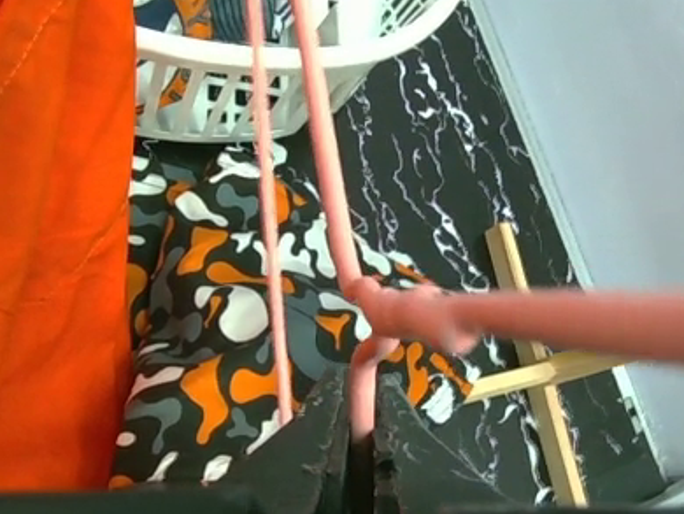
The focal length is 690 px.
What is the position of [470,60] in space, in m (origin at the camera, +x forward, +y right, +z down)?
(0.684, 0.128, -0.193)

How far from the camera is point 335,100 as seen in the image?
573 mm

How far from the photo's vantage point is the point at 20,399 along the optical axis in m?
0.347

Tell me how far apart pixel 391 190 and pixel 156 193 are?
0.198 m

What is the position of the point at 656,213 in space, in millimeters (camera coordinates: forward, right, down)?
(613, 287, -40)

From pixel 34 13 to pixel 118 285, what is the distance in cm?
18.6

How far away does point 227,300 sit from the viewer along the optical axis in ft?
1.428

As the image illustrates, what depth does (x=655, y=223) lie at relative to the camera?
0.616 m

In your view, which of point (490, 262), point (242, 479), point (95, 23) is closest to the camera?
point (242, 479)

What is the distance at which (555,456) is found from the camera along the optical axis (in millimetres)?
557

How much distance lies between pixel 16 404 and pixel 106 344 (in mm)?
64

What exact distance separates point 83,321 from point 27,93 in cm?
17.2

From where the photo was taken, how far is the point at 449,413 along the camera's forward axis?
499 millimetres

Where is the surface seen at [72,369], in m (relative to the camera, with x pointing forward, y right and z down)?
(0.379, -0.148, 0.062)

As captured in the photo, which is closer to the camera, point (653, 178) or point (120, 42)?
point (120, 42)

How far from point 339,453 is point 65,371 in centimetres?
31.1

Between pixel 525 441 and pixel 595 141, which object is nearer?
pixel 525 441

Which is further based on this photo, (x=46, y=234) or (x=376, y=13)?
(x=376, y=13)

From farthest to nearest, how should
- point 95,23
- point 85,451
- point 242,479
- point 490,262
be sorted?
point 490,262, point 85,451, point 95,23, point 242,479

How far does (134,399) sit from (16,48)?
215 mm

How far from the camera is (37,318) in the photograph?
1.055 ft

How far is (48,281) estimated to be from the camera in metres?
0.312

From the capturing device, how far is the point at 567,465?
0.548 metres
